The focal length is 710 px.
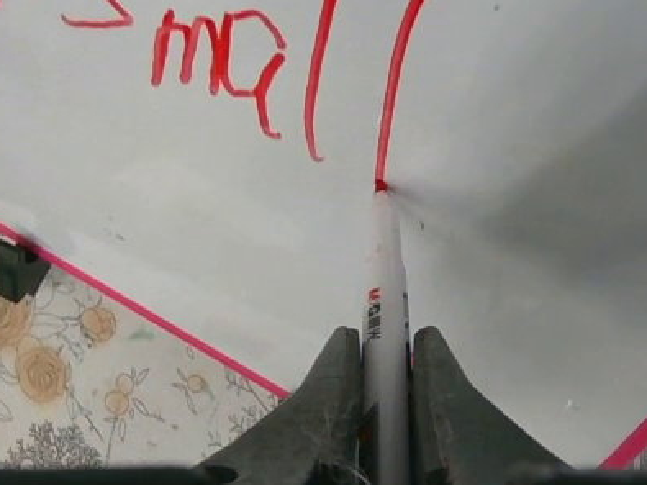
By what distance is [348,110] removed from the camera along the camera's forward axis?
177 millimetres

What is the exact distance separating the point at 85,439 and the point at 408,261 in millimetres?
224

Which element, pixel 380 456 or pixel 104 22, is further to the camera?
pixel 104 22

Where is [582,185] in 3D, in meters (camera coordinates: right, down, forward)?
(0.057, -0.013, 0.152)

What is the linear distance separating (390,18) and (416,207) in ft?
0.167

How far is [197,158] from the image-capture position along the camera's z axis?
22.4cm

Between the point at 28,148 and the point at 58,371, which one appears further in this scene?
the point at 58,371

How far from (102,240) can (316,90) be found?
0.488 ft

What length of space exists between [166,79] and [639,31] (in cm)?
13.2

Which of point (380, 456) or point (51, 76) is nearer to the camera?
point (380, 456)

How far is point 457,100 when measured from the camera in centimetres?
15.7

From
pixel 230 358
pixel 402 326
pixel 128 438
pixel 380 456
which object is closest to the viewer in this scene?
pixel 380 456

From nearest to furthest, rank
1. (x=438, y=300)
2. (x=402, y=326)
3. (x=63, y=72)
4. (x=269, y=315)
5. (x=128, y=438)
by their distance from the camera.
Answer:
(x=402, y=326) → (x=438, y=300) → (x=63, y=72) → (x=269, y=315) → (x=128, y=438)

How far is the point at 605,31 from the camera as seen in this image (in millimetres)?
129

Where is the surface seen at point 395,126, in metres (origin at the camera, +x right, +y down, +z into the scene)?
(0.018, -0.028, 0.172)

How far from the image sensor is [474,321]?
20.1cm

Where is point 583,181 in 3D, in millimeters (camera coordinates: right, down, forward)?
(57, -14, 151)

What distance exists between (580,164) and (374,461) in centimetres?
8.3

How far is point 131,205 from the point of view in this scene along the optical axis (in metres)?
0.265

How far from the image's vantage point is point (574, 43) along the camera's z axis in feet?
0.438

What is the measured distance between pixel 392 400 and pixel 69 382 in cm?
27.9

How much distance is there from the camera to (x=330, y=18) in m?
0.163

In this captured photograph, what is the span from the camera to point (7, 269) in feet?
1.055
